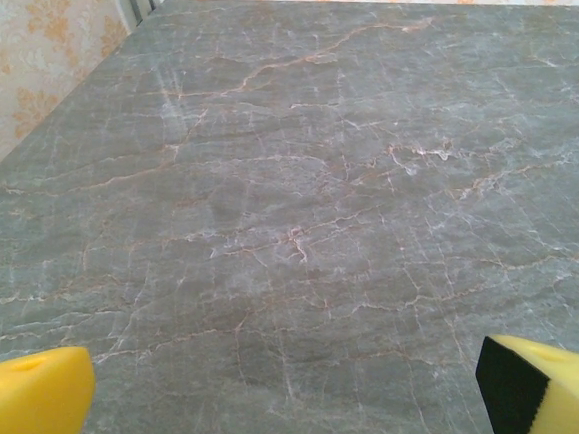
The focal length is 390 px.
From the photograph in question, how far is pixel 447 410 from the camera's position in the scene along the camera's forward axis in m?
0.15

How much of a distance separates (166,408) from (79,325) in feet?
0.21

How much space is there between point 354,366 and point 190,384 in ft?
0.23

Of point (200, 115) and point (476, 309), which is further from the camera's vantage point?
point (200, 115)

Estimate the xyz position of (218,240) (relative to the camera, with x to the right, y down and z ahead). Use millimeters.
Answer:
(-39, 13, 213)

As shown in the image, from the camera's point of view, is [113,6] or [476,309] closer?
[476,309]

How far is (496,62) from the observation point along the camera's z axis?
0.988ft

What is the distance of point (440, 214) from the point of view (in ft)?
0.70

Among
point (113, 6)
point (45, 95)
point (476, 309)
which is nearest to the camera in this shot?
point (476, 309)

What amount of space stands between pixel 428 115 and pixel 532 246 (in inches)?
4.42

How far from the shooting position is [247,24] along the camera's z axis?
0.38 m

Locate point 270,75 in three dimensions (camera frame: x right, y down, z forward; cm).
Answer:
(-1.5, -11.4, 31.4)

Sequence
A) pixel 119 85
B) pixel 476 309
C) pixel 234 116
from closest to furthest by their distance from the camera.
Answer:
pixel 476 309 → pixel 234 116 → pixel 119 85

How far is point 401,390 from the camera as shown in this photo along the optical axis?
0.521 ft

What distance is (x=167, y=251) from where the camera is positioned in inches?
8.32

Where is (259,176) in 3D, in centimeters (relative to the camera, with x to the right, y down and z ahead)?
(-1.9, -2.5, 24.2)

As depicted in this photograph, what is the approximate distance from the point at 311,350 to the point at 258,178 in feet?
0.36

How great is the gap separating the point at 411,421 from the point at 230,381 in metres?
0.07

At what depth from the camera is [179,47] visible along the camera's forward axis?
1.177ft

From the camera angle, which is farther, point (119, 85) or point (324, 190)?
point (119, 85)

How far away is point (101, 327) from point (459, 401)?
0.16m

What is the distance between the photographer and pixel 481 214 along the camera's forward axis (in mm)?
211

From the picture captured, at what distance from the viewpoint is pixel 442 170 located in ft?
0.77
